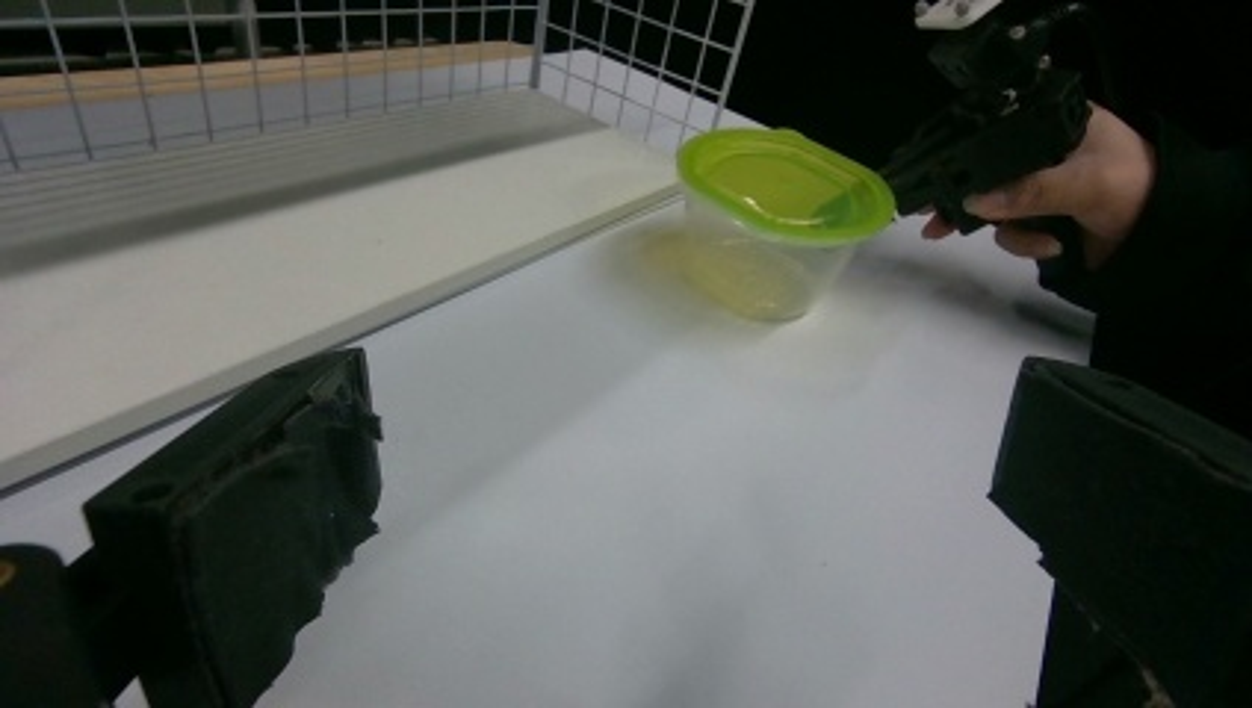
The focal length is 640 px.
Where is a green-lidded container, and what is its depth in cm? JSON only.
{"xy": [783, 199], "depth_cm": 34.7}
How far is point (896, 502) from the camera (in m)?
0.242
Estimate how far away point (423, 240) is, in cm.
28.7
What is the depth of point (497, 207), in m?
0.324
